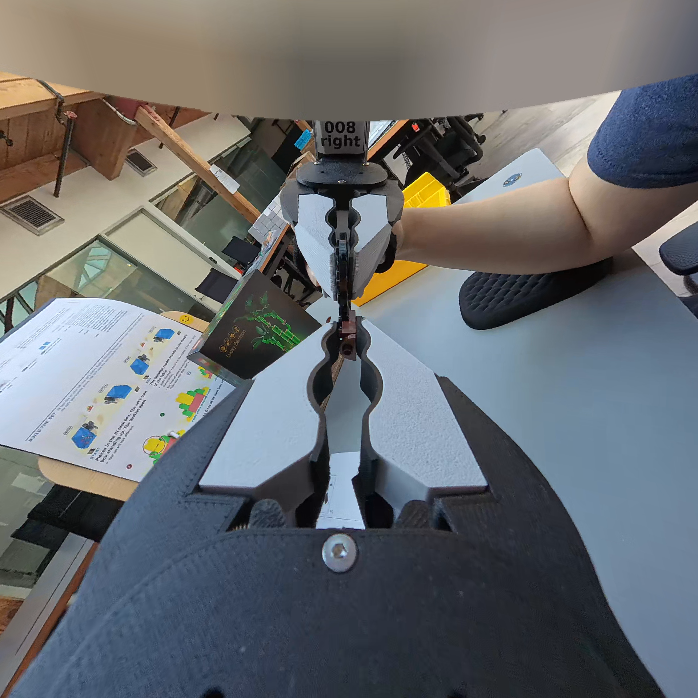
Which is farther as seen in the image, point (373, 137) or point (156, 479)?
point (373, 137)

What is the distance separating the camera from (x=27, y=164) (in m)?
3.754

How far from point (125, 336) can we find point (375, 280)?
50.5 cm

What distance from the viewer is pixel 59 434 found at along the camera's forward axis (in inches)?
16.42

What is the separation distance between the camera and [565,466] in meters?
0.267

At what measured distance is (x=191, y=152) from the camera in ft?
13.560

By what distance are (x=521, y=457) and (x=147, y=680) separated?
77 millimetres

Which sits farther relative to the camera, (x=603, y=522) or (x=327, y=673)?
(x=603, y=522)

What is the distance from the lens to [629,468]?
237 millimetres

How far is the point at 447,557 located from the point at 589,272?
412 mm

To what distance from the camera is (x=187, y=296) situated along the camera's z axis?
481.0 centimetres

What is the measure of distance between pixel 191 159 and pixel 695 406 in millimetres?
5378

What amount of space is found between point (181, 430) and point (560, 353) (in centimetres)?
55.6

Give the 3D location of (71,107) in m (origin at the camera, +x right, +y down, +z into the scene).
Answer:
(-3.548, -3.097, 3.749)

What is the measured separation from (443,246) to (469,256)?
35 millimetres

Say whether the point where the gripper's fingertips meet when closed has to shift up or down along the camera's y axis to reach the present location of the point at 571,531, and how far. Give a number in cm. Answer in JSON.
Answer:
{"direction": "down", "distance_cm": 4.9}

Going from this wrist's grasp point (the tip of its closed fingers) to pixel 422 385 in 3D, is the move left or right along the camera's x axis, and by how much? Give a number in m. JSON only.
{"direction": "right", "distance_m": 0.024}

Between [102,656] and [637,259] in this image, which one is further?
[637,259]

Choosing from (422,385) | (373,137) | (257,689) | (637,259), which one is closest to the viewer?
(257,689)

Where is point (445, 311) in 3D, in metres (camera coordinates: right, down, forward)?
(0.166, -0.064, 0.506)

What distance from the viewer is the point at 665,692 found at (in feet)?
0.565

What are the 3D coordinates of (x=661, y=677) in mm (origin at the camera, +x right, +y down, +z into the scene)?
(188, 198, 176)

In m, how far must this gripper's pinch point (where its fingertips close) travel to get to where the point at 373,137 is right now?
1.964

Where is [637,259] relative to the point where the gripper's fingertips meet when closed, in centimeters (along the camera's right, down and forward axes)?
(32.5, -8.7, 17.6)

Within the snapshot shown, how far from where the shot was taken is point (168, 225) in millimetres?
4968

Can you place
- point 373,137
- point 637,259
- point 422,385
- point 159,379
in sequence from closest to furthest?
point 422,385 → point 637,259 → point 159,379 → point 373,137

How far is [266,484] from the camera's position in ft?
0.213
